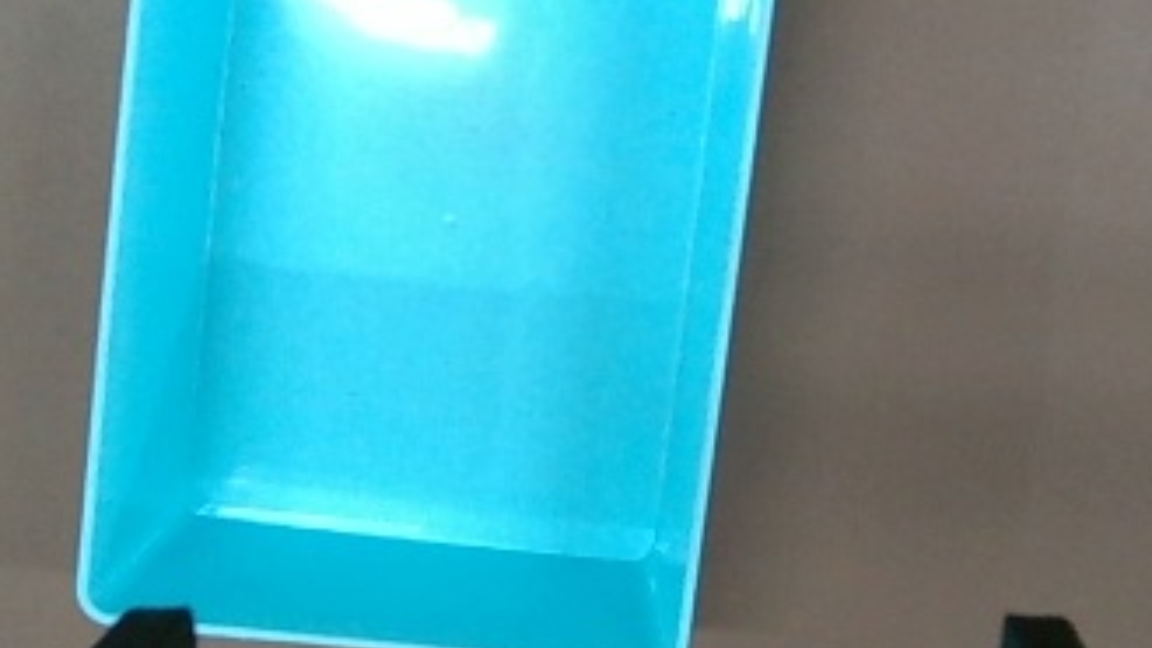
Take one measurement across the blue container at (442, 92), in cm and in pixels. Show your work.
Real size ≈ 24.7 cm
Opposite edges: (113, 205), (732, 280)
Size in the image = √((732 - 113)² + (280 - 205)²) = 624 px
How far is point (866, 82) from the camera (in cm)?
63.0
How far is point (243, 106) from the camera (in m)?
0.61
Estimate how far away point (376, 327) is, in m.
0.62
